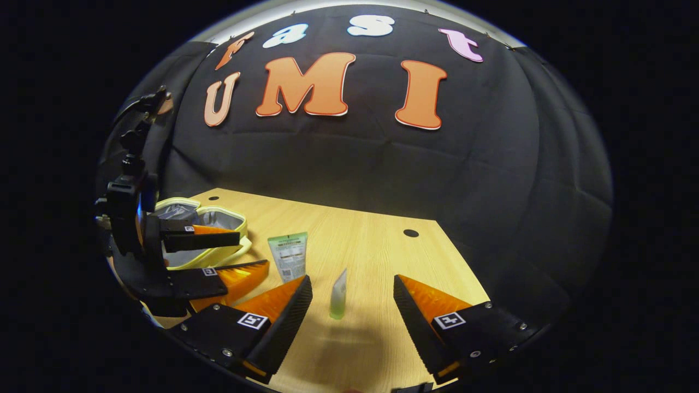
Depth to the surface at column 260, row 337, please. Give it in inches. Digits only.
Answer:
2.2
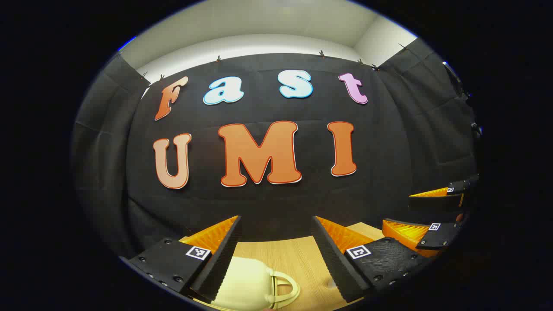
Depth to the table at column 298, row 259, please. Give it in inches. Digits only.
Answer:
16.5
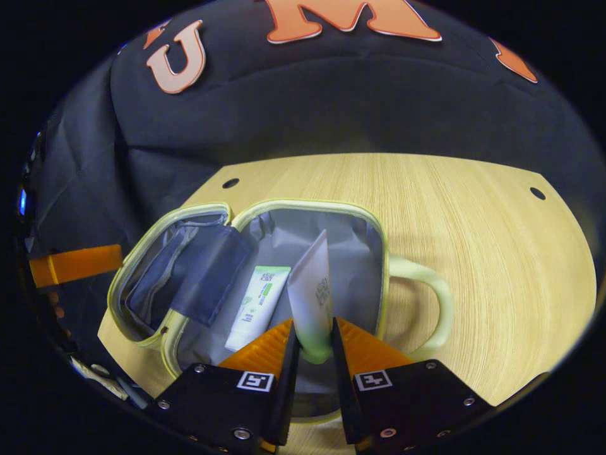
Depth to the surface at column 379, row 350, please. Give it in inches. Digits only.
Answer:
3.4
